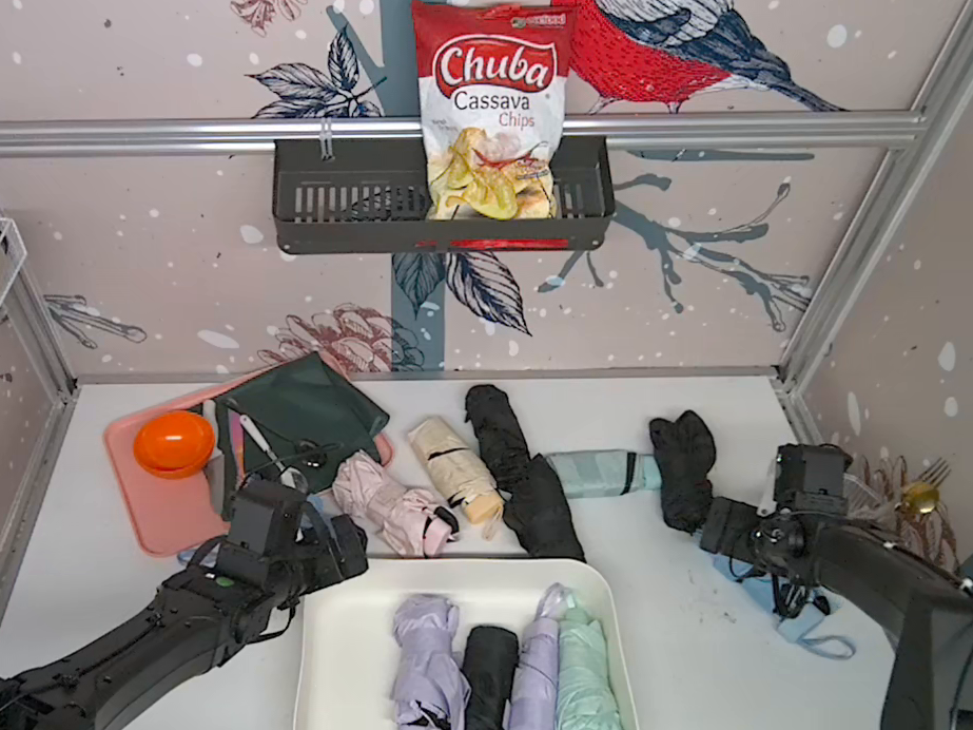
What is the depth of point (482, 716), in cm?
84.2
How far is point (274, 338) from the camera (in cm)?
123.2
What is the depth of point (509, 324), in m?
1.232
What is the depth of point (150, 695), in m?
0.543
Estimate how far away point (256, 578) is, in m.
0.693
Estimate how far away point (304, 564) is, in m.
0.788
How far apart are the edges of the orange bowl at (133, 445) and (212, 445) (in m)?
0.108
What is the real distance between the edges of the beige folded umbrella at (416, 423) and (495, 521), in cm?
18.3
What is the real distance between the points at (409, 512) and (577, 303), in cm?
45.9
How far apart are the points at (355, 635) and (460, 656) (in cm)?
13.0
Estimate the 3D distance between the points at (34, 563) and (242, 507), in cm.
49.6
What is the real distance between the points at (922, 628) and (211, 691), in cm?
70.3
